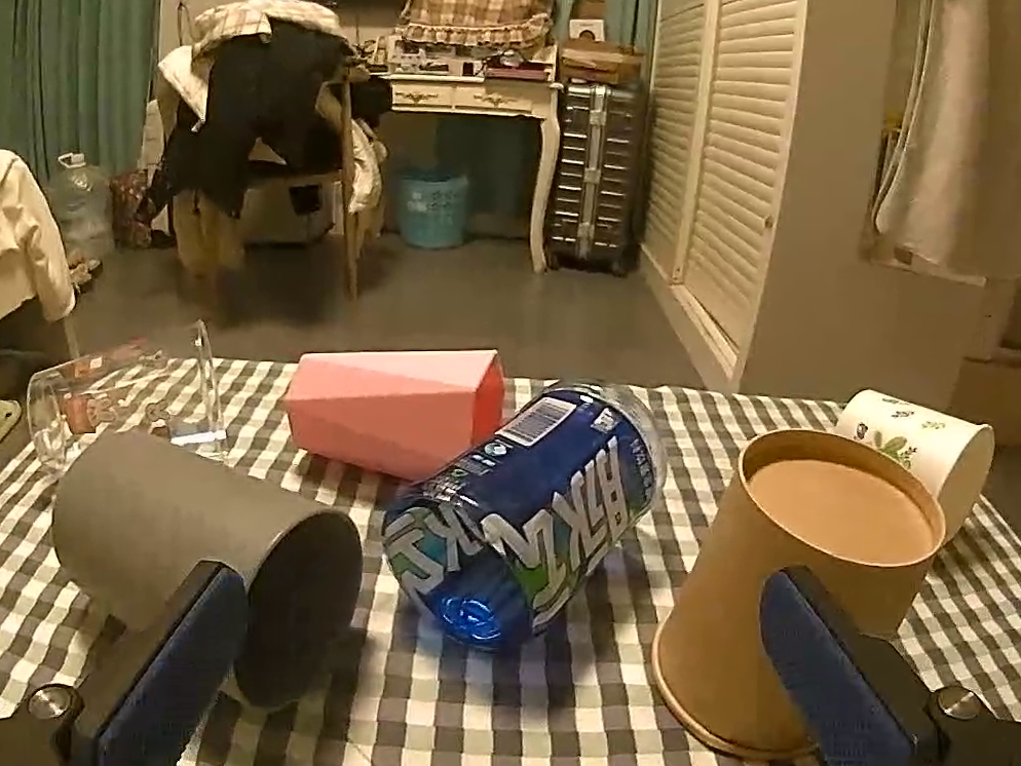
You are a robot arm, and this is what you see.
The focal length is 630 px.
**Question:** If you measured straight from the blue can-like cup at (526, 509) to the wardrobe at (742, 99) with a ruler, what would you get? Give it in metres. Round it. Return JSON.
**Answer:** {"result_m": 1.63}

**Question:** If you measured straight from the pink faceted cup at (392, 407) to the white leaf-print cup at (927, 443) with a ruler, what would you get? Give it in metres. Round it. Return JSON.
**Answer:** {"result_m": 0.27}

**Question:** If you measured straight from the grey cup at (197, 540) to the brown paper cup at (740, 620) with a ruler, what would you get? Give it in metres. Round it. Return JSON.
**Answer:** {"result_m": 0.16}

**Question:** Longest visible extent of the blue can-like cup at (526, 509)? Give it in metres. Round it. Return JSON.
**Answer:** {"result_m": 0.12}

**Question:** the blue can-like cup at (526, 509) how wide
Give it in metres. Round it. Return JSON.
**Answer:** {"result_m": 0.06}

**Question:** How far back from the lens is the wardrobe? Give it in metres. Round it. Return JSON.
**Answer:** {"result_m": 1.46}

